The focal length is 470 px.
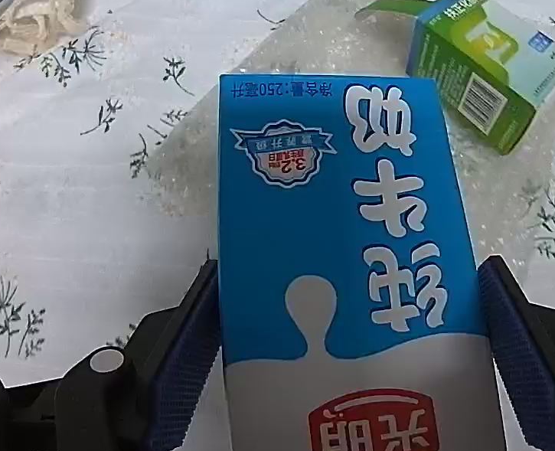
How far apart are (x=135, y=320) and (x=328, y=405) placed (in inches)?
4.86

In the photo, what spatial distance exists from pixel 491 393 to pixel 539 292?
0.12 metres

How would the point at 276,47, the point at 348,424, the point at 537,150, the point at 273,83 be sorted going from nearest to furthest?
the point at 348,424
the point at 273,83
the point at 537,150
the point at 276,47

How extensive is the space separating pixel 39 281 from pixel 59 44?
141 mm

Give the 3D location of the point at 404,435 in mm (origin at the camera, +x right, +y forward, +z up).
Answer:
(27, 97, -49)

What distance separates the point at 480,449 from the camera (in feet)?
0.31

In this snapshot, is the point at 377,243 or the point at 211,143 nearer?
the point at 377,243

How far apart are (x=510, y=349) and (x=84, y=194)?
0.20 m

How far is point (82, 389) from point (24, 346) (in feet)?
0.48

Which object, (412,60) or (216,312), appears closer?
(216,312)

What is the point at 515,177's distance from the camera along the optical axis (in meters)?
0.22

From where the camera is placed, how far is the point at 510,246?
0.688ft

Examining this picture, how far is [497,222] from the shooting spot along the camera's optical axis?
0.704 feet

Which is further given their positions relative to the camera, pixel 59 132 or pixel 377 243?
pixel 59 132

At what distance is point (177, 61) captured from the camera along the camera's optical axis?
25.3 cm

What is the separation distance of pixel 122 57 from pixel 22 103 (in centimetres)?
6.6

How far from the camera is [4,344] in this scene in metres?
0.19

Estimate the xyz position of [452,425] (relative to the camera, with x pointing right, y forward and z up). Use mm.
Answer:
(38, 98, -48)

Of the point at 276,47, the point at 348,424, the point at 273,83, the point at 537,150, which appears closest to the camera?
the point at 348,424

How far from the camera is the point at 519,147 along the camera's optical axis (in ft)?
0.75

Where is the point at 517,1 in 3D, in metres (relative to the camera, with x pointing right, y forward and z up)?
(0.171, 0.280, 0.160)

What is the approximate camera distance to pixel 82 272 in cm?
20.7

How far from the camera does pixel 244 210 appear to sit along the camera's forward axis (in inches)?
4.47
